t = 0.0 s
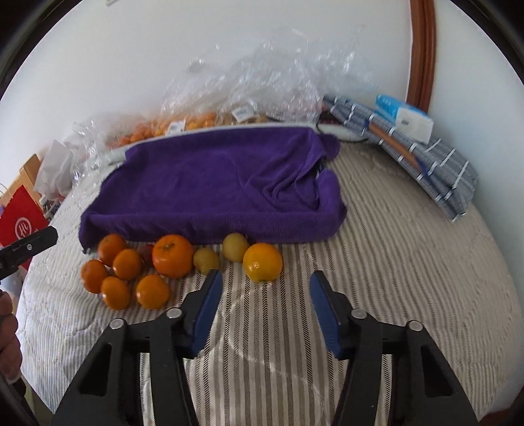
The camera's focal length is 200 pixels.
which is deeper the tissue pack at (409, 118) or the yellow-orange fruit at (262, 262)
The tissue pack
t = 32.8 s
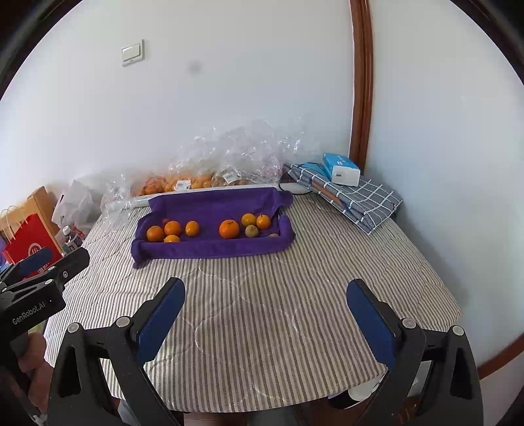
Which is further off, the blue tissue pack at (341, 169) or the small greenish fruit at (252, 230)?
The blue tissue pack
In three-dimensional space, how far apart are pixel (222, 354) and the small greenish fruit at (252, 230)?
24.9 centimetres
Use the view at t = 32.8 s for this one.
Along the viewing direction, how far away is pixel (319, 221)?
48.3 centimetres
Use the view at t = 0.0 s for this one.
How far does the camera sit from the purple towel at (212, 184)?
27.0 centimetres
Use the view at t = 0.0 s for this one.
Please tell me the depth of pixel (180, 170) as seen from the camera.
30.4 centimetres
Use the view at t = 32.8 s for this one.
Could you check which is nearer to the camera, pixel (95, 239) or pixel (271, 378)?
Pixel (271, 378)
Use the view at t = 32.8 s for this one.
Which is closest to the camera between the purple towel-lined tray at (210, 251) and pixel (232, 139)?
The purple towel-lined tray at (210, 251)
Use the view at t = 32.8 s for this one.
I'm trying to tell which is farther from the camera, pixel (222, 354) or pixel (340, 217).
Pixel (340, 217)
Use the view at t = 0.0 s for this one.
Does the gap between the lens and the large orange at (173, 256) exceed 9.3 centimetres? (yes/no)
Yes
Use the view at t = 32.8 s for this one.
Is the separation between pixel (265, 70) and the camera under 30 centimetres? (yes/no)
No
